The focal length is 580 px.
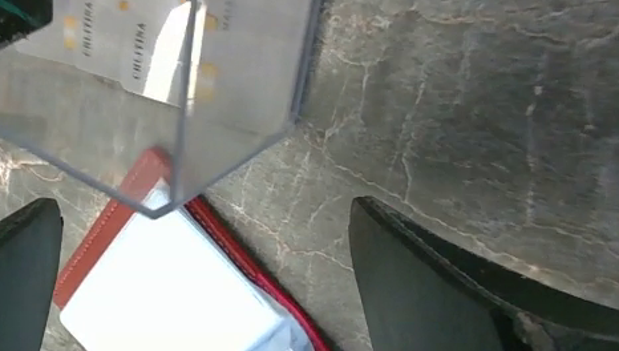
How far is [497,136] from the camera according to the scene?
0.496 ft

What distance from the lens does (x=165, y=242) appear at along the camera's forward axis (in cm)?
20.0

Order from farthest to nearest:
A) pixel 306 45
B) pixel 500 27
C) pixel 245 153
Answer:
pixel 245 153 > pixel 306 45 > pixel 500 27

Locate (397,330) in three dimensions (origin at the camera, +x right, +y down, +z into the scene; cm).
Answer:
(1.6, 3.0, 11.8)

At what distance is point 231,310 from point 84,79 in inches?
3.92

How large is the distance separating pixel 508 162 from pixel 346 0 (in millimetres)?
58

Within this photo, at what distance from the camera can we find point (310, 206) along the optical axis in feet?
0.59

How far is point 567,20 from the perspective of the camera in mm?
136

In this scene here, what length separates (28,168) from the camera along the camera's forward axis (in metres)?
0.23

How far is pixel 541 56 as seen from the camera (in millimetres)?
141

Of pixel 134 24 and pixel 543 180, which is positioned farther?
pixel 134 24

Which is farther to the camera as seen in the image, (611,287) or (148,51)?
(148,51)

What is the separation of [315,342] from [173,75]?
9.8 cm

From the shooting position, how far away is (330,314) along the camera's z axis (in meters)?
0.19

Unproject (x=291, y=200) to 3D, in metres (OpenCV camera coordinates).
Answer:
(-0.006, 0.008, 0.182)

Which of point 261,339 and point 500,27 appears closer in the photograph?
point 500,27

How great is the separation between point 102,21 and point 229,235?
0.272 ft

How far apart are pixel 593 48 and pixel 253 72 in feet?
0.28

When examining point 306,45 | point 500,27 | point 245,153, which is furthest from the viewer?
point 245,153

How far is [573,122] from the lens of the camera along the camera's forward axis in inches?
5.64

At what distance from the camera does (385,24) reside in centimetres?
15.2

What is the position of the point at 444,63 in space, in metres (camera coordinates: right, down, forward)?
(0.033, -0.028, 0.150)

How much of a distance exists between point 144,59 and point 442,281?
12.2 cm
